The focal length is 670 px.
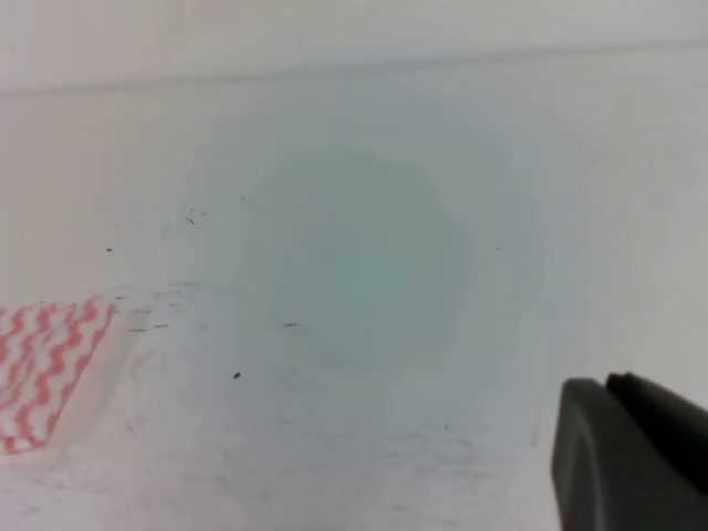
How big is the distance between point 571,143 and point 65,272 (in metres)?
0.373

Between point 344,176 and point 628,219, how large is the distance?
199 mm

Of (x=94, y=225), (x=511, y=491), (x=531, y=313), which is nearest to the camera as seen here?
(x=511, y=491)

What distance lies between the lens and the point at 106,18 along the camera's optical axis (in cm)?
64.1

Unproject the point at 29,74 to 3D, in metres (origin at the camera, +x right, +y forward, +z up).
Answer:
(-0.312, 0.677, 0.210)

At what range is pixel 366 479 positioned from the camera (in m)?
0.279

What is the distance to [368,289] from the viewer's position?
15.17 inches

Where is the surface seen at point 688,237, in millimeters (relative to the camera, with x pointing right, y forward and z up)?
(205, 401, 28)

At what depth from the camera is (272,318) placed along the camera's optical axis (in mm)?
371

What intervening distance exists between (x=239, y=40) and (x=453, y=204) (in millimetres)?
320

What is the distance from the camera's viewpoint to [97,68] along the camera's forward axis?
2.206ft

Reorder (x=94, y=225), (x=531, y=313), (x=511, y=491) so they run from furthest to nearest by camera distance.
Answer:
(x=94, y=225) > (x=531, y=313) > (x=511, y=491)

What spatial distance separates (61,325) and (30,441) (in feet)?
0.282

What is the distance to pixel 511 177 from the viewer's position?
480 mm

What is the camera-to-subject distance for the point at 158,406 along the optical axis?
12.72 inches

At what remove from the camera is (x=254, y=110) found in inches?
24.62

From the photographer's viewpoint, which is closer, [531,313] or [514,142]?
[531,313]

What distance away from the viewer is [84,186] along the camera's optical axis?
525mm

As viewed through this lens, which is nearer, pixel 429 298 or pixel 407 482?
pixel 407 482

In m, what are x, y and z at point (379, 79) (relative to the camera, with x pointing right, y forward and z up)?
(0.038, 0.664, 0.203)

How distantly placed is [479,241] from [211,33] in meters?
0.382

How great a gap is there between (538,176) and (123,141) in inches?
13.88
